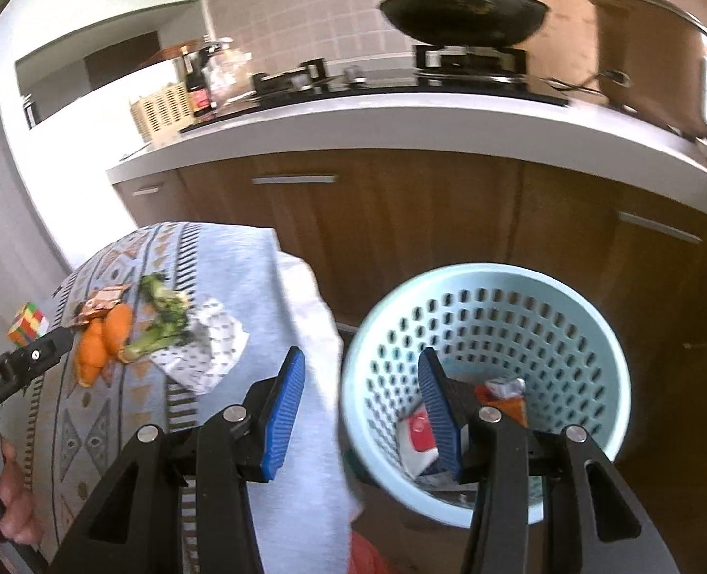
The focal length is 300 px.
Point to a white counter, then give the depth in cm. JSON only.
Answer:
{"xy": [414, 127], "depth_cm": 28.1}

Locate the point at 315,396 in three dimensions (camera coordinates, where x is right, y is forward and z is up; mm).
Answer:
(-26, 197, -74)

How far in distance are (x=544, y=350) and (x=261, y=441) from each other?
360 mm

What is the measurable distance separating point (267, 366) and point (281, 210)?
0.32 m

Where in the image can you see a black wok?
[463, 14]

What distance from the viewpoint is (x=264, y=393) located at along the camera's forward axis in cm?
9.1

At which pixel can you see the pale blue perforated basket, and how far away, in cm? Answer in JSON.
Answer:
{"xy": [488, 279], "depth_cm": 31.9}

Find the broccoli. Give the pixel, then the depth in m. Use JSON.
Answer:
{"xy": [163, 318], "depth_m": 0.221}

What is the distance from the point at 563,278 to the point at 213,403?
1.387 feet

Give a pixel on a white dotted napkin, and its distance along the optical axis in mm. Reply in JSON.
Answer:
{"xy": [207, 348], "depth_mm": 220}

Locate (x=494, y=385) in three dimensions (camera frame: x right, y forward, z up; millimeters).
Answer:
(189, 364, -134)

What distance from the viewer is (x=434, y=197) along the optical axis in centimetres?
34.8

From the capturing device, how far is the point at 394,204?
38.0 cm

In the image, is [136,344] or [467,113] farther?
[467,113]

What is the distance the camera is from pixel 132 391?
0.21 metres

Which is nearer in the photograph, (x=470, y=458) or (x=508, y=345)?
(x=470, y=458)

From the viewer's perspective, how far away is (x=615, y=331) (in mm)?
344

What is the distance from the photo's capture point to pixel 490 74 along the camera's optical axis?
377 mm

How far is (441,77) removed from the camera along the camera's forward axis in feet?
1.28

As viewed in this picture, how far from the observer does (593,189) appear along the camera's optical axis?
23.9 cm

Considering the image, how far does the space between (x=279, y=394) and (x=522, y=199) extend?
0.33 m

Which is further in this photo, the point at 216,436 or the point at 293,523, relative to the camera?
the point at 293,523

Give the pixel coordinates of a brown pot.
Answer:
(649, 63)
